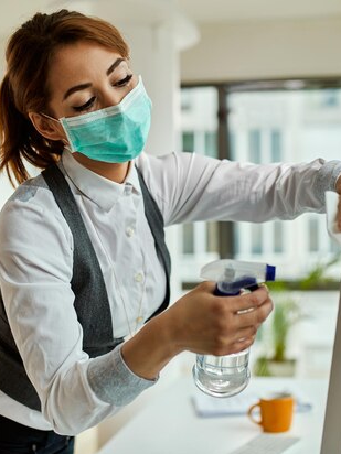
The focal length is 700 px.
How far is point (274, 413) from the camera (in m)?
1.60
